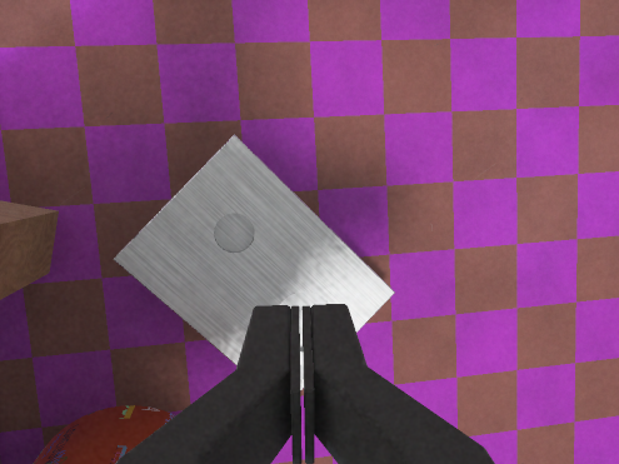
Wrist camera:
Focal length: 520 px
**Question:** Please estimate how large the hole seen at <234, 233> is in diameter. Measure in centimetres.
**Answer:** 1.8

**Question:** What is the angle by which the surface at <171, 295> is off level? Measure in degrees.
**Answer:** 0

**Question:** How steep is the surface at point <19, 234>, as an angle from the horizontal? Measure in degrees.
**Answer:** 90

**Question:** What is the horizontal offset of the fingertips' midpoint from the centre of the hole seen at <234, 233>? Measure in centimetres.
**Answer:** 2.3

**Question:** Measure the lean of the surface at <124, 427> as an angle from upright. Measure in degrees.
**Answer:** 1

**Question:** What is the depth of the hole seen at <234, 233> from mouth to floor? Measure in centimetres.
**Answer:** 0.4

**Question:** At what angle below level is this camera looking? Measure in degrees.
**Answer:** 80

